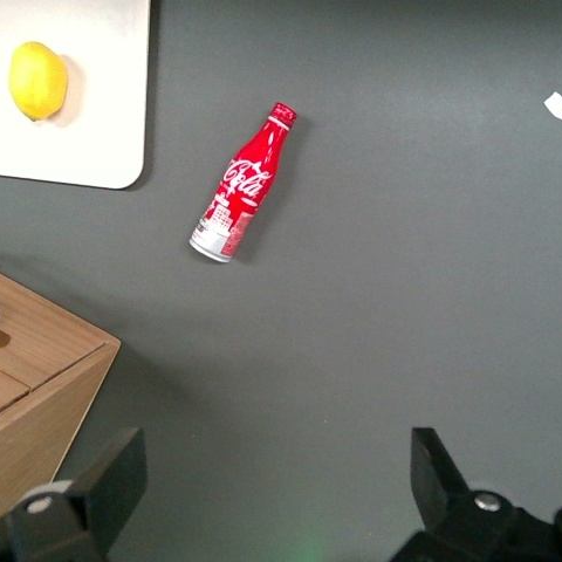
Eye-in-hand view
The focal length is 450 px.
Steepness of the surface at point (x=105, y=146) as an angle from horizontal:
0°
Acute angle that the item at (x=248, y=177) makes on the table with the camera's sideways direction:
61°
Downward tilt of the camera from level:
78°
